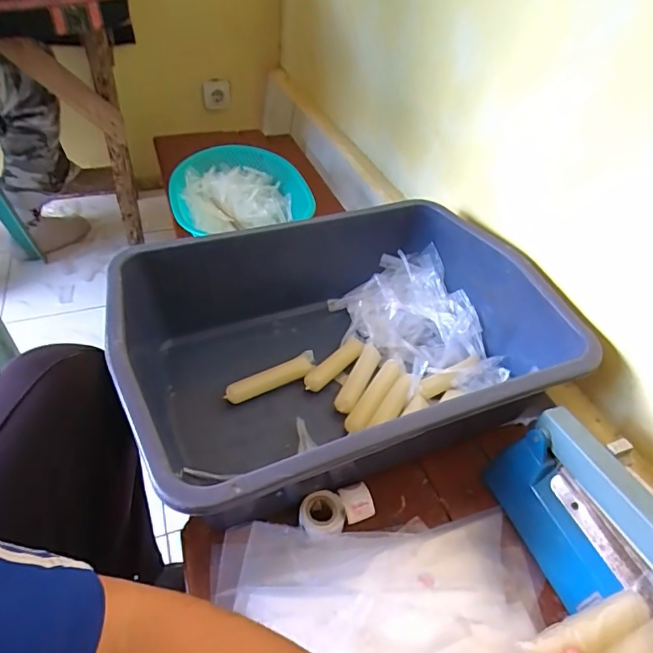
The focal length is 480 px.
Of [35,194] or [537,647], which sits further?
[35,194]

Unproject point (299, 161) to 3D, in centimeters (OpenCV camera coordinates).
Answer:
(-6.5, -39.9, 116.4)

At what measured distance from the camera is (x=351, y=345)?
678mm

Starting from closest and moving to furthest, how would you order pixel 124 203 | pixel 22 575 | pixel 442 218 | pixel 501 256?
pixel 22 575
pixel 501 256
pixel 442 218
pixel 124 203

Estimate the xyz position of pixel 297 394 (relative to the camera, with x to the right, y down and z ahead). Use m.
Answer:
(-0.038, 0.089, 0.635)

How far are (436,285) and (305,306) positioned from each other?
20.5 centimetres

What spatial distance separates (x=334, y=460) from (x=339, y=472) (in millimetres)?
106

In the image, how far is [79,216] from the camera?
4.835 feet

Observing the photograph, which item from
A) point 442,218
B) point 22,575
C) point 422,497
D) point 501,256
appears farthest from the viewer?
point 442,218

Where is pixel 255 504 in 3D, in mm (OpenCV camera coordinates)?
(-72, 181, 488)

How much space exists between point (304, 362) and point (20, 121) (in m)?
0.991

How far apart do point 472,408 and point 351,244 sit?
352 mm

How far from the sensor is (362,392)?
2.038ft

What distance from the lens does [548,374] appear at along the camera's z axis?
498mm

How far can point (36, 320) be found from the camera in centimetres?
117.3

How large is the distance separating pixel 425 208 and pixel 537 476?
0.410 metres

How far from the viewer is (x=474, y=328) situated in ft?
2.271

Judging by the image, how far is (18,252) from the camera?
133.6 cm

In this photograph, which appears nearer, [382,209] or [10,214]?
[382,209]

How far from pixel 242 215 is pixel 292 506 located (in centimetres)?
56.1

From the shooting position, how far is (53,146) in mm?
1227

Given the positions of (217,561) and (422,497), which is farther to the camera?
(422,497)

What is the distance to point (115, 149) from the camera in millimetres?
1136
